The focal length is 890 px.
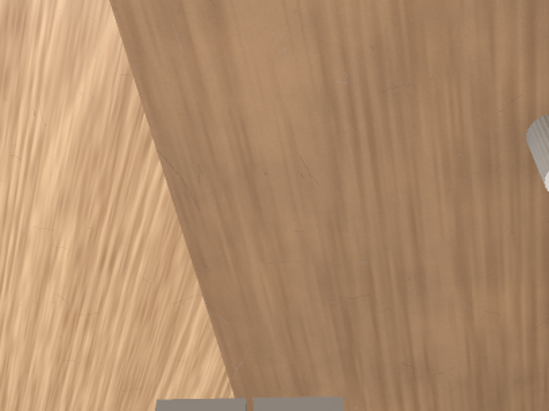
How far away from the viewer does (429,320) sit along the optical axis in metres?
0.42

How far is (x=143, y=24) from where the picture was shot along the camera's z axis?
1.075ft

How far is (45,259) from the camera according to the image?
39.9 centimetres

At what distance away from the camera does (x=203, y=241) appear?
39.1 cm

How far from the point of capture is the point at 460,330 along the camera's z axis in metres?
0.42

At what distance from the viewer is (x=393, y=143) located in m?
0.36

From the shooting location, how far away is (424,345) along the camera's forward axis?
0.43m

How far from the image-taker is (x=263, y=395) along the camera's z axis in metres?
0.45
